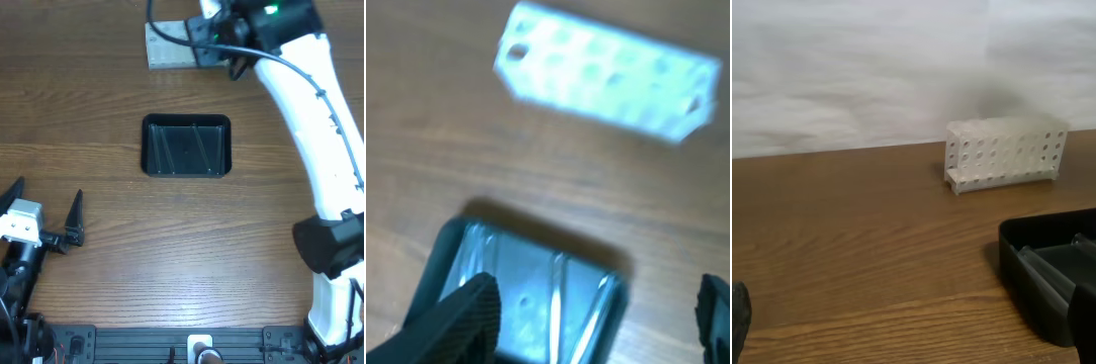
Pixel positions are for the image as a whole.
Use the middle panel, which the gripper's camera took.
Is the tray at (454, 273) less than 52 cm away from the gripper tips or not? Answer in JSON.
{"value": true}
